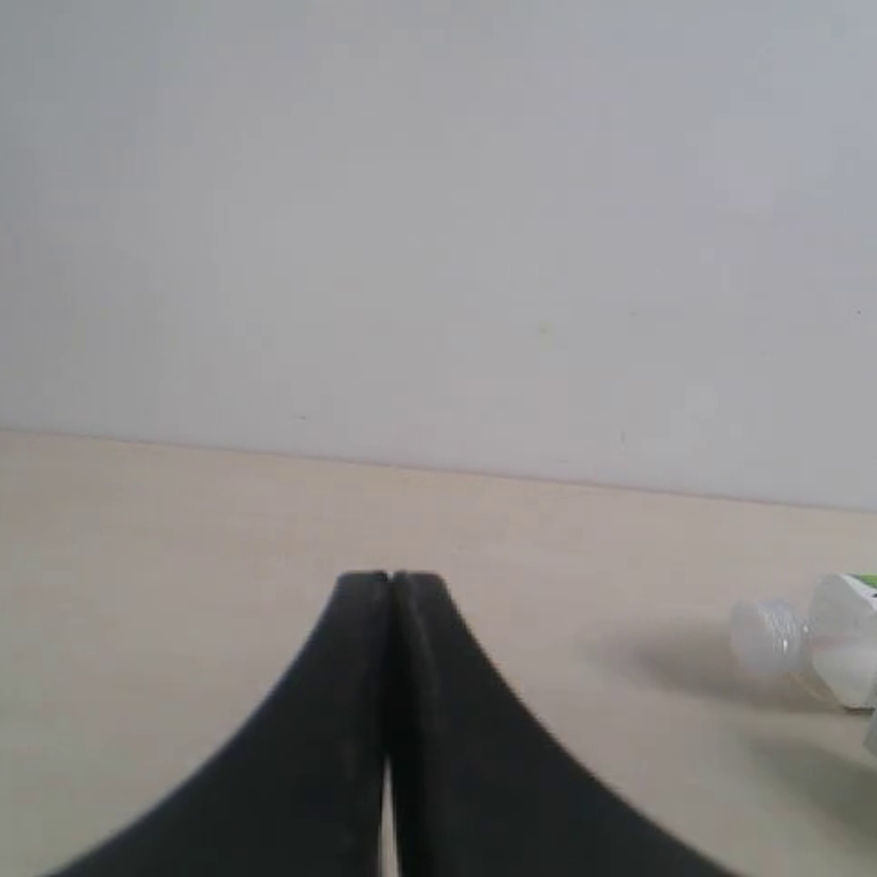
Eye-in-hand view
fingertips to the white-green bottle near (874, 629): 44.3 centimeters.
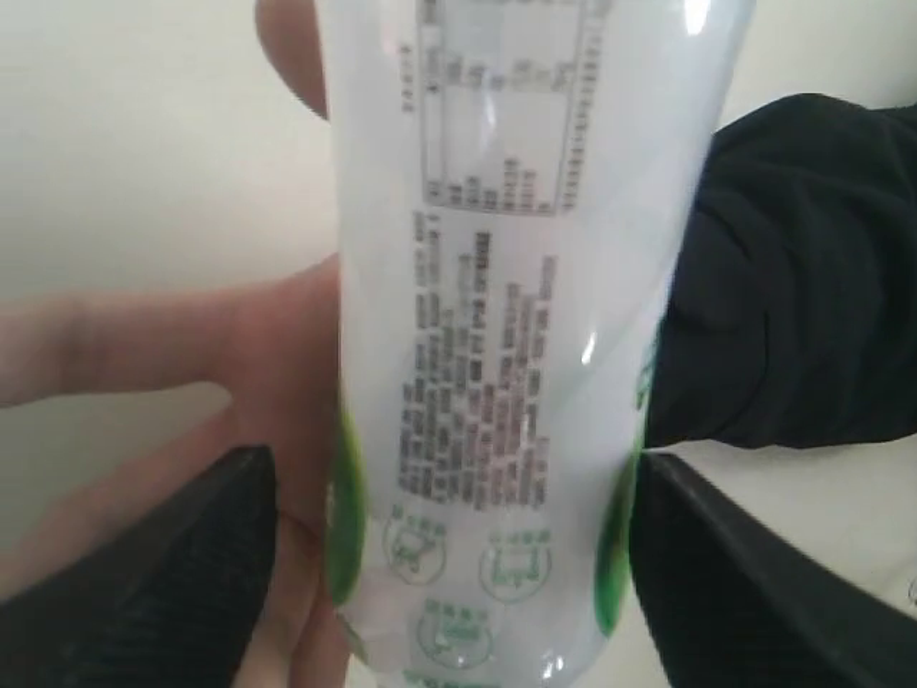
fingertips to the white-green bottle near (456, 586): 1.9 centimeters.
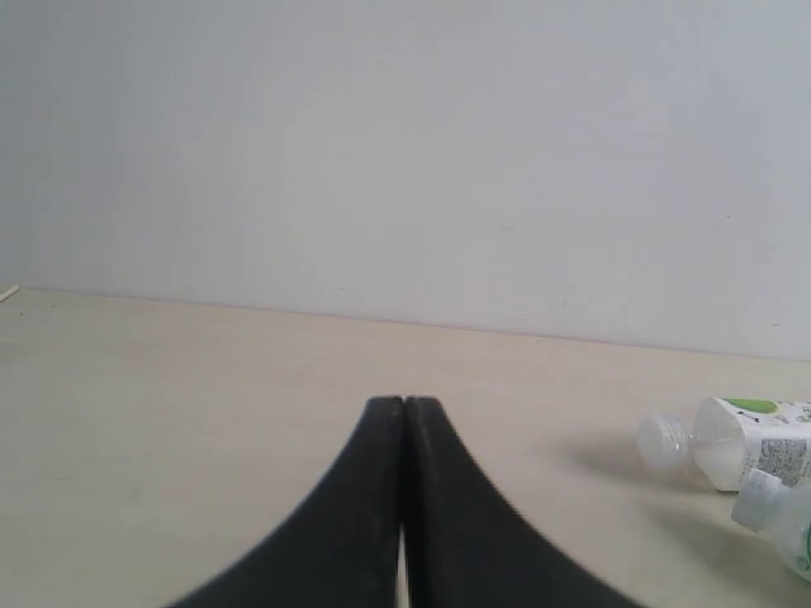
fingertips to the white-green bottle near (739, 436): 44.2 centimeters.
